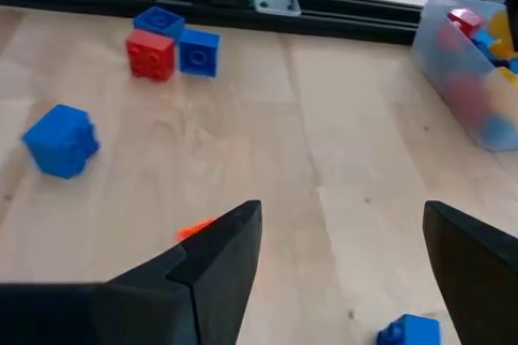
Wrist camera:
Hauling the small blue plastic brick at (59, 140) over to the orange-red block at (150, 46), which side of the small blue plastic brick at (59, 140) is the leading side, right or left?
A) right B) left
A
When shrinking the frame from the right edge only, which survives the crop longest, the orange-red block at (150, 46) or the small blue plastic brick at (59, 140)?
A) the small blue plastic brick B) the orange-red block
A
